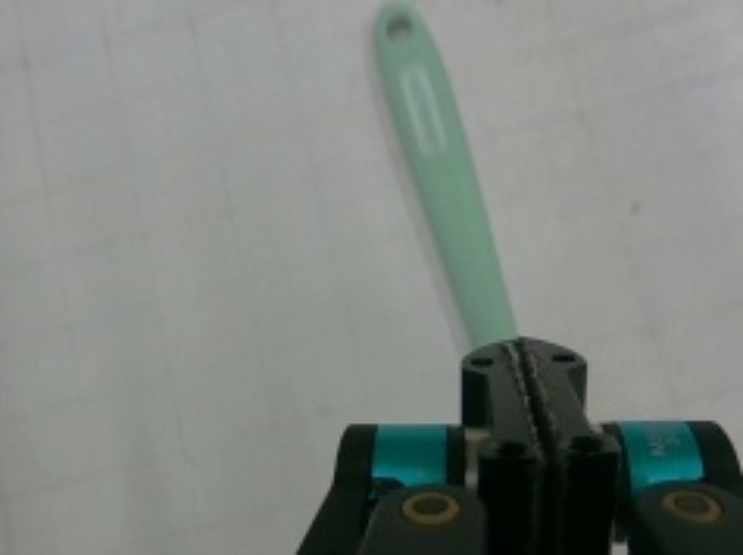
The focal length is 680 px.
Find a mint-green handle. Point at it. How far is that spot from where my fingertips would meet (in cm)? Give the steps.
Where the fingertips would meet: pixel (500, 412), depth ≈ 11.2 cm
Mint-green handle: pixel (416, 85), depth ≈ 17.9 cm
Forward = object depth - fingertip depth = 17.9 - 11.2 = 6.7 cm
Right of the fingertips ≈ -1.7 cm
Down from the fingertips ≈ -8.2 cm
Distance = sqrt(forward^2 + right^2 + down^2) = sqrt(6.7^2 + (-1.7)^2 + (-8.2)^2) = 10.7 cm
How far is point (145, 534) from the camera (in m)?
0.165
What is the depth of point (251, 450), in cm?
16.7
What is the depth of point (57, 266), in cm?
17.8
